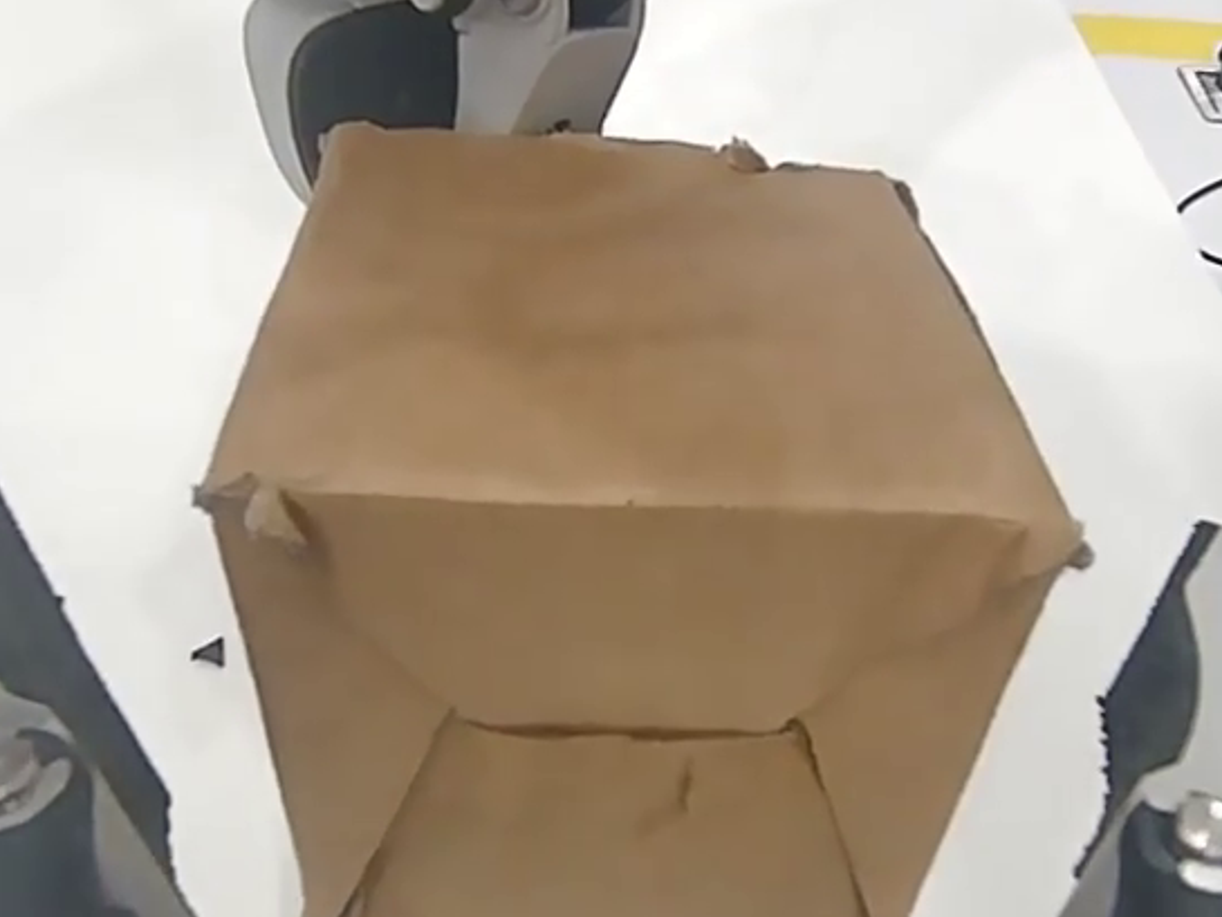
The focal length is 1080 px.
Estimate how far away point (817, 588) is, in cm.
10.2
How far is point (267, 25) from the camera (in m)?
0.164
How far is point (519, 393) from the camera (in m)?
0.105
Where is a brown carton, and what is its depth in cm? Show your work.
Location: (649, 532)
Opposite edges: (217, 535), (1076, 556)
Size in pixels = sqrt((1076 - 217)**2 + (556 - 535)**2) = 859 px
Actual size ~ 7.8 cm
Distance = focal length * actual size / size in pixels = 1080 * 7.8 / 859 = 9.8 cm
